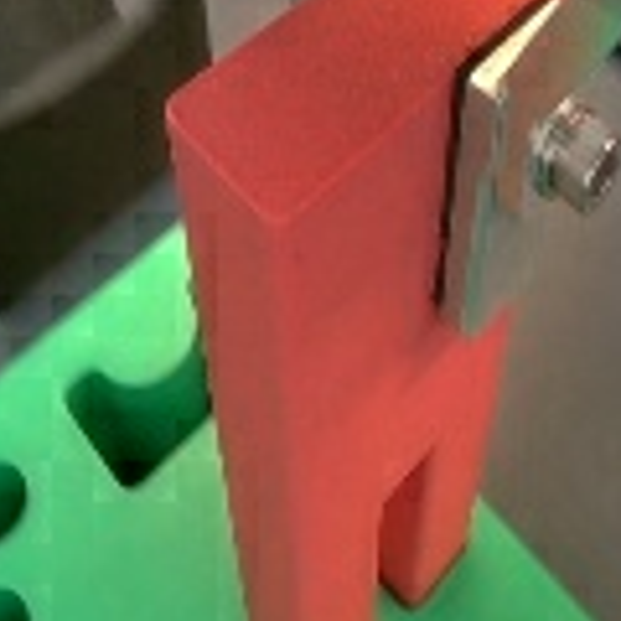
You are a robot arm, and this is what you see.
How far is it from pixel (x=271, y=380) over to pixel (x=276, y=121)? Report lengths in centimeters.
approx. 3.0 centimeters
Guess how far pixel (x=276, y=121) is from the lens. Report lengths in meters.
approx. 0.107 meters
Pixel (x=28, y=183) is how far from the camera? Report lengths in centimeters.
approx. 31.7 centimeters
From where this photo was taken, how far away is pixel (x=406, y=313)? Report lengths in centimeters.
approx. 13.4 centimeters
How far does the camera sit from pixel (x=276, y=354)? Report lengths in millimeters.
approx. 117 millimeters
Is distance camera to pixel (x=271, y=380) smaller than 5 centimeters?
no
